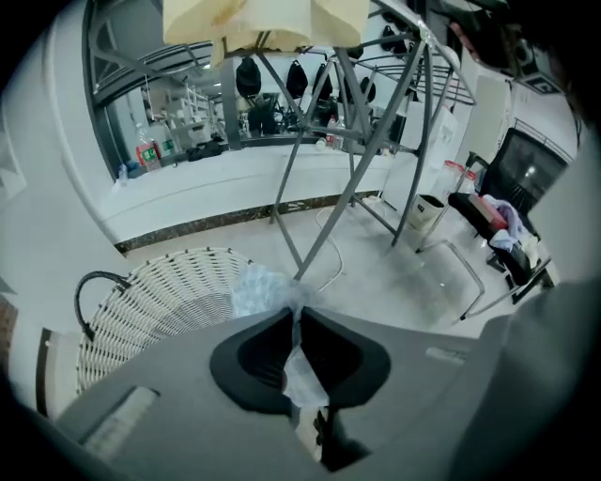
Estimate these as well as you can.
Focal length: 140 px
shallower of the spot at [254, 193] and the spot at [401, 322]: the spot at [401, 322]
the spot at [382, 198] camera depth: 115.6 cm
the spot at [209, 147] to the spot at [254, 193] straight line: 42.8 cm
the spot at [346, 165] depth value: 85.2 cm
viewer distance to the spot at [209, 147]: 70.9 cm
